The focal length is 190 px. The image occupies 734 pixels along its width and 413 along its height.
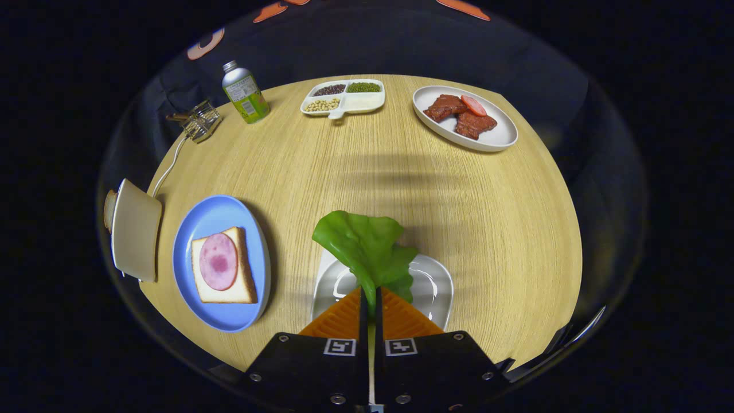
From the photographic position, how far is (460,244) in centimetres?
19.6

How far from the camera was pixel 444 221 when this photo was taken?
8.20 inches

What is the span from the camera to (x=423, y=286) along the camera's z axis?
17.6 cm

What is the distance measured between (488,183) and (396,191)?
135 mm

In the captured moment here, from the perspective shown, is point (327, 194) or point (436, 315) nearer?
point (436, 315)

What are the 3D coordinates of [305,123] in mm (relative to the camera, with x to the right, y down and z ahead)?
(-122, -188, 289)

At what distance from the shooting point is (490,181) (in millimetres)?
228

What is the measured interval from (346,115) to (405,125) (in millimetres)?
110

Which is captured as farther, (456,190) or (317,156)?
(317,156)

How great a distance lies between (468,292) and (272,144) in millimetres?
381

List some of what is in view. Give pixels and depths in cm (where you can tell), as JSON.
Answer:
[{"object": "white cord", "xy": [175, 155]}, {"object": "round wooden table", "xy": [355, 166], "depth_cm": 24.3}, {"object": "white tray", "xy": [433, 286], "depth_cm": 17.4}, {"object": "green bottle", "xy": [245, 92]}, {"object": "leafy greens", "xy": [367, 246], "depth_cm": 15.5}, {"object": "small glass holder", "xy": [199, 121]}]

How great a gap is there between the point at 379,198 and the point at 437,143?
0.463ft

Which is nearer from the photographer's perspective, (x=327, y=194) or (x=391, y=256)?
(x=391, y=256)

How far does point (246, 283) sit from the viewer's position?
165 mm

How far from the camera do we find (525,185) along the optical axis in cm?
22.5

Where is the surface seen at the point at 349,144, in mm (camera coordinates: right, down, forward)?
(-34, -117, 260)

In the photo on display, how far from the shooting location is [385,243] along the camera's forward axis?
16.4 centimetres

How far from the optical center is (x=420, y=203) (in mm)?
218
